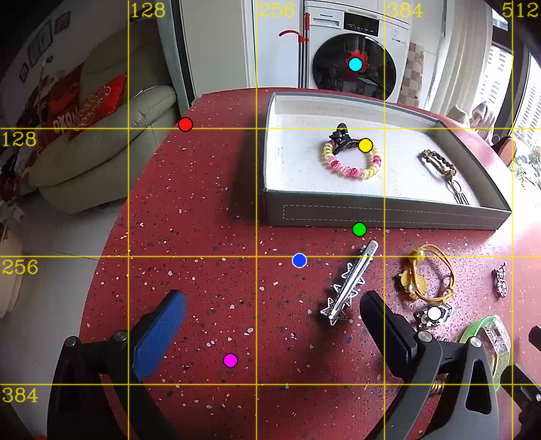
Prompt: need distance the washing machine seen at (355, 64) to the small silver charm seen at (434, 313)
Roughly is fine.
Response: 125 cm

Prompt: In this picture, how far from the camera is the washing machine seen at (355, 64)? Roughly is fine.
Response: 81 cm

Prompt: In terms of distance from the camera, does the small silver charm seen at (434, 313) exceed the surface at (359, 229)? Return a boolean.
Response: False

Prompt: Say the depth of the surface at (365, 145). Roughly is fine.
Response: 21 cm

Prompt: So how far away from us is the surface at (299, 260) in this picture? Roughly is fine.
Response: 14 cm

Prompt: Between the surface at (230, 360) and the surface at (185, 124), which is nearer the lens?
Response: The surface at (230, 360)

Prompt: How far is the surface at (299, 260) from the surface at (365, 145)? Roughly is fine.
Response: 16 cm

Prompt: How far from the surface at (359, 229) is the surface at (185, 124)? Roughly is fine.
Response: 30 cm

